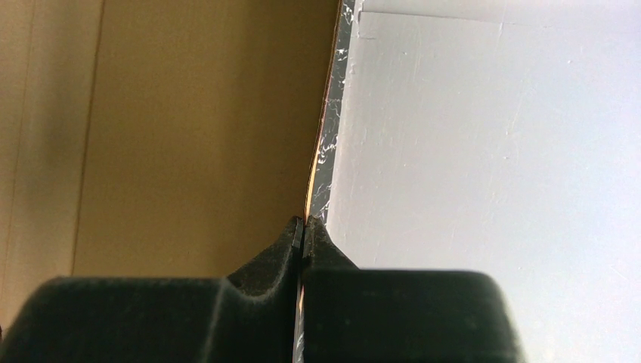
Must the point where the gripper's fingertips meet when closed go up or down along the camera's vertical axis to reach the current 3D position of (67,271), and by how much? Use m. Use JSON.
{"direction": "down", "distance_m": 0.031}

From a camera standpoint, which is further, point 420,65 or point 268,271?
point 420,65

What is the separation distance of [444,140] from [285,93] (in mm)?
469

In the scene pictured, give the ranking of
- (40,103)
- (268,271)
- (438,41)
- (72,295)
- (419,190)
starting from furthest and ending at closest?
(419,190)
(438,41)
(40,103)
(268,271)
(72,295)

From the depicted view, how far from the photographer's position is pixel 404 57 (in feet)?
1.853

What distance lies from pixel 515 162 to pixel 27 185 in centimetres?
60.1

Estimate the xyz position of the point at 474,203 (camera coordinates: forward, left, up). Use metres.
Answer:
(0.573, -0.269, -0.033)

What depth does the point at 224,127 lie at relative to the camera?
6.72 inches

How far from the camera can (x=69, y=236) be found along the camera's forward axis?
0.179 metres

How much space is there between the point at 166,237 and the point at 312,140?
9.7 cm

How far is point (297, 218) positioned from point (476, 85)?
0.509 metres

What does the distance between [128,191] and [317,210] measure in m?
0.440

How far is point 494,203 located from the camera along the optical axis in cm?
56.1

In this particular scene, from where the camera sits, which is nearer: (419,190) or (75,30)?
(75,30)

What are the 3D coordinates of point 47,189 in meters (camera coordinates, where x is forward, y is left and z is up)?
(0.167, 0.141, -0.002)

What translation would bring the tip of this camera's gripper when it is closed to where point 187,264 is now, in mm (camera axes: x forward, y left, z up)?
(28, 65, -26)

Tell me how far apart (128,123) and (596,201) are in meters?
0.634

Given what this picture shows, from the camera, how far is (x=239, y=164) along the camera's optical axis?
17.0 centimetres

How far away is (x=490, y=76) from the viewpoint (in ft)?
1.724

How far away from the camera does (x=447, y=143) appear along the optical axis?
568 millimetres

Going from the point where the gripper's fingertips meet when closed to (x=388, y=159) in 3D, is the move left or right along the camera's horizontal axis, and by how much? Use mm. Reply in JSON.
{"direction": "right", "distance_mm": 134}

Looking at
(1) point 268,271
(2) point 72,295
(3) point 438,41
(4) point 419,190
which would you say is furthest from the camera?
(4) point 419,190

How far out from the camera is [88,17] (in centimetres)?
16.9

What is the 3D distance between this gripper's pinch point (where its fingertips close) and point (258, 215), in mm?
31

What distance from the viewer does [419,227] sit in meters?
0.615

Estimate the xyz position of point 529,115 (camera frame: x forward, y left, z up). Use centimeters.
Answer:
(51.7, -33.2, 11.1)
